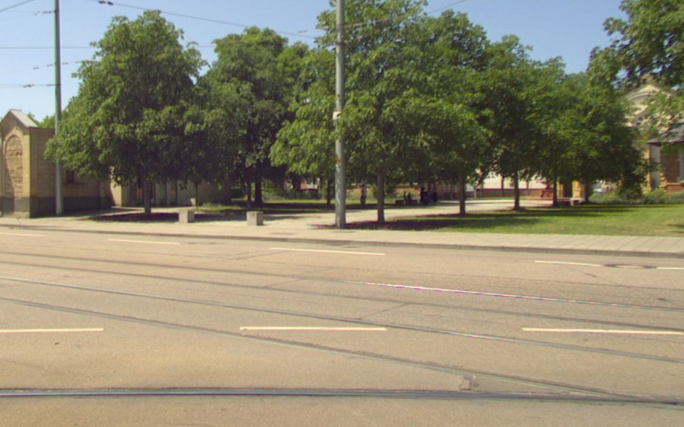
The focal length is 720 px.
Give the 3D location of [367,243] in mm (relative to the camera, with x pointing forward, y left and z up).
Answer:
(21716, -671, -838)

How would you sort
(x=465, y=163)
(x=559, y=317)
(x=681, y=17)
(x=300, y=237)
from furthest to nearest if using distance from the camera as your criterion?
(x=465, y=163), (x=300, y=237), (x=681, y=17), (x=559, y=317)

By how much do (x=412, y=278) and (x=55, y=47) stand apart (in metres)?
27.1

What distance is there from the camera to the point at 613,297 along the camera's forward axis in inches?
435

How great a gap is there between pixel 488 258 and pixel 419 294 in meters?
7.39

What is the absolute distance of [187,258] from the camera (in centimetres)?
1679

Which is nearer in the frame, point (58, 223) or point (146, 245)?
point (146, 245)

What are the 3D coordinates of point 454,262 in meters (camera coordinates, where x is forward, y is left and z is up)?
(16.45, -2.35, -1.02)

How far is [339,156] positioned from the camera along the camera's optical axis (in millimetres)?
25435

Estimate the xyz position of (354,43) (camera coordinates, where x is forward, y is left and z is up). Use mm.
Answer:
(25813, -370, 5852)

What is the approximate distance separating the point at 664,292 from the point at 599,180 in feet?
125

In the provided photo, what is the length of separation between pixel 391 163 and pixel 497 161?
8.71 meters

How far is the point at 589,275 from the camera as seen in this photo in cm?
1367

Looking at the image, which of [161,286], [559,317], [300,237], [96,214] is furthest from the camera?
[96,214]

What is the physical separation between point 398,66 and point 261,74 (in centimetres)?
1537

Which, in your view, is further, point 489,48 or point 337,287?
point 489,48

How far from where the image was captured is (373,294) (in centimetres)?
1108

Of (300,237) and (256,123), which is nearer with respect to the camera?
(300,237)

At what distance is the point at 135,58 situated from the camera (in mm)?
30991

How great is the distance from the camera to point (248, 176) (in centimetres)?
3860

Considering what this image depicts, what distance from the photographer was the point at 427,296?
1120 cm

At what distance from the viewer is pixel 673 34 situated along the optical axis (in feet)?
59.4

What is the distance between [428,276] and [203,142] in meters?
20.3
